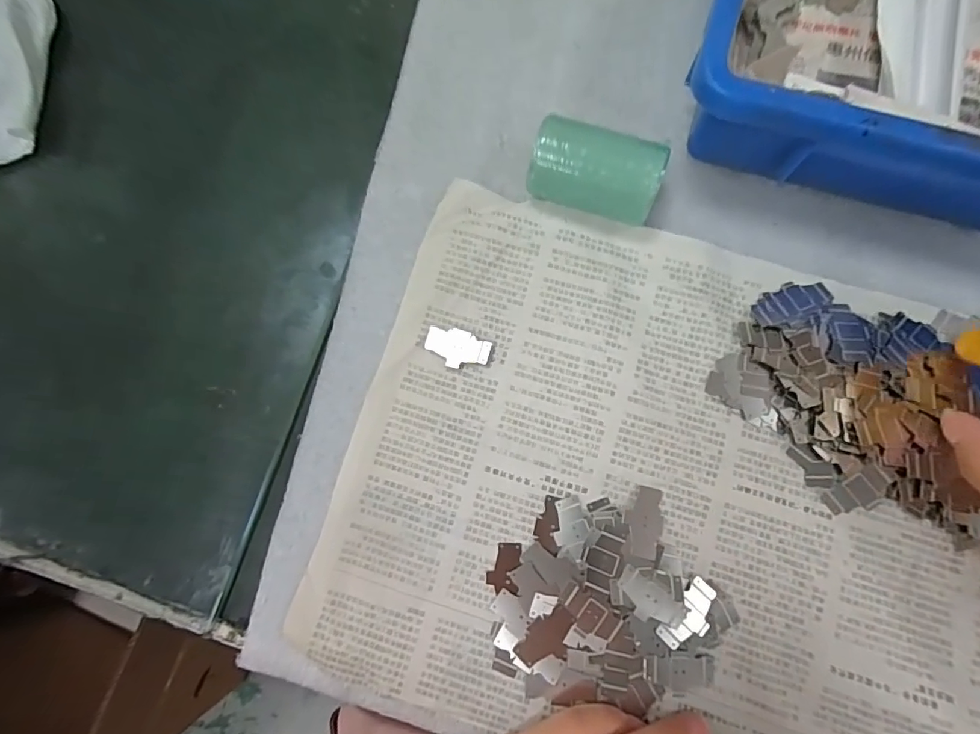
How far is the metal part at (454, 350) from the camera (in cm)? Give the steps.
Edge pixels: (425, 339), (489, 360)
True span ~ 3.7 cm
Span in pixels = sqrt((489 - 425)**2 + (360 - 339)**2) = 67 px
Focal length ~ 470 px
Depth = focal length * true span / span in pixels = 470 * 3.7 / 67 = 26.0 cm
